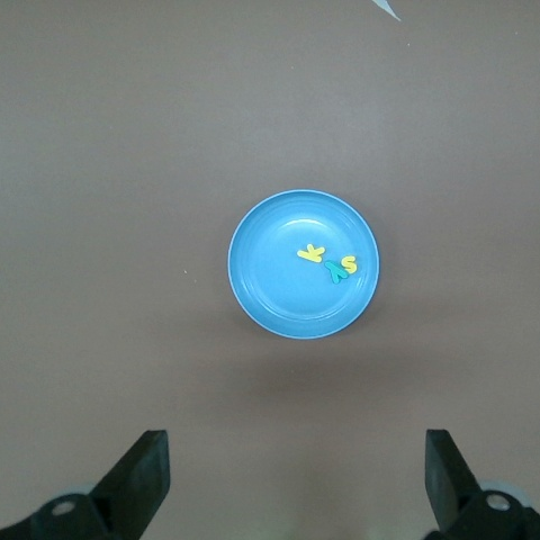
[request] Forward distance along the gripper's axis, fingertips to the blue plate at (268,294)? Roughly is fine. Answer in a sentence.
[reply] Along the tool axis, the blue plate at (268,294) sits beyond the tool tip by 428 millimeters.
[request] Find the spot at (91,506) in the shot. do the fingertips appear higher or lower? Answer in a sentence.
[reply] In the shot, the fingertips appear higher than the spot at (91,506).
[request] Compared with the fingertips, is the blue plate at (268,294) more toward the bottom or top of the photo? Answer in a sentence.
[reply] The blue plate at (268,294) is closer to the top edge than the fingertips.
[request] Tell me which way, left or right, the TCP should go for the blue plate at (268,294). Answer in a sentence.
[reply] Aligning the TCP with the blue plate at (268,294) requires a shift to the left.
